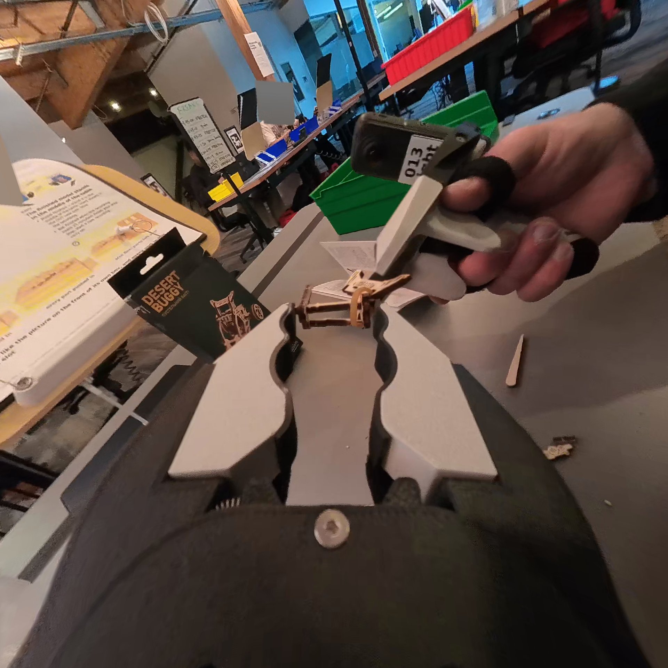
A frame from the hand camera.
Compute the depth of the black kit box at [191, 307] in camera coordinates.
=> Roughly 297 mm.
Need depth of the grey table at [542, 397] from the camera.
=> Roughly 202 mm.
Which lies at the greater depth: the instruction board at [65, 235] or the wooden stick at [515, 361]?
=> The instruction board.
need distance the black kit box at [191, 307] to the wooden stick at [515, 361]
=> Roughly 309 mm.
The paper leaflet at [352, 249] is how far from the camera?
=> Roughly 364 mm.
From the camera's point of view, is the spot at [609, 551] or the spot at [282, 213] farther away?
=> The spot at [282, 213].
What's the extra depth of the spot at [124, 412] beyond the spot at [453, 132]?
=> Roughly 358 mm.
